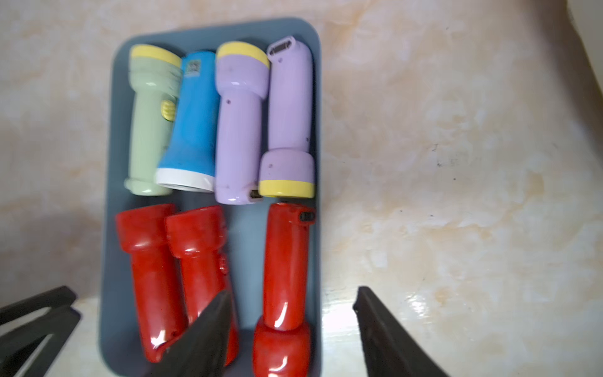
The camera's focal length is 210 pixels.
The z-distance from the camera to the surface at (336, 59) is 20.5 cm.
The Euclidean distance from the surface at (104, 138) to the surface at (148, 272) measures 16.7 cm.
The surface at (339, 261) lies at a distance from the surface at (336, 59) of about 17.9 cm.
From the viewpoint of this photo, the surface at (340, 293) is 19.1 cm away.
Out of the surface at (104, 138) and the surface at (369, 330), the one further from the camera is the surface at (104, 138).
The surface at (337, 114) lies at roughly 20.1 cm from the camera.
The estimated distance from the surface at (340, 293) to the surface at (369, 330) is 11.4 cm.
